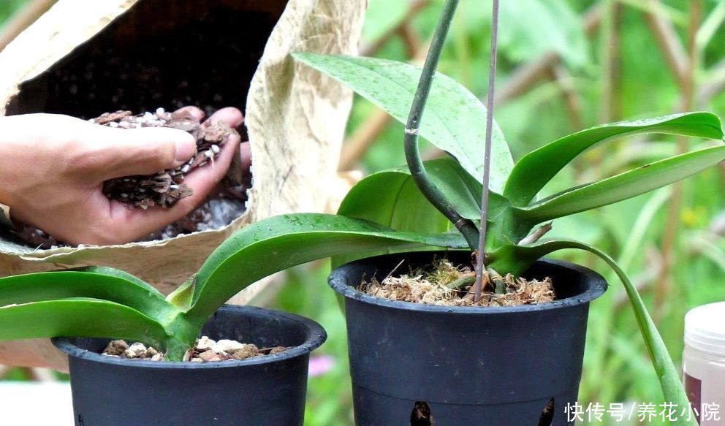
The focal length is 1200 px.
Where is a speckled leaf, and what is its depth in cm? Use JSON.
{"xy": [440, 115], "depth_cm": 65.6}
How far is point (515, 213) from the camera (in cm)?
61.0
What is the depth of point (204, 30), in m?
0.81
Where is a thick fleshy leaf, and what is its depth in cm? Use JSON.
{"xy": [294, 250], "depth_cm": 59.7}
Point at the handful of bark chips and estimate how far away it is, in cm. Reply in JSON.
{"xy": [168, 178], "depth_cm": 63.0}
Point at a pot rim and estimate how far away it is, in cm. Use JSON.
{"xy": [443, 309], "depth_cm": 56.2}
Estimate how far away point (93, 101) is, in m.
0.76
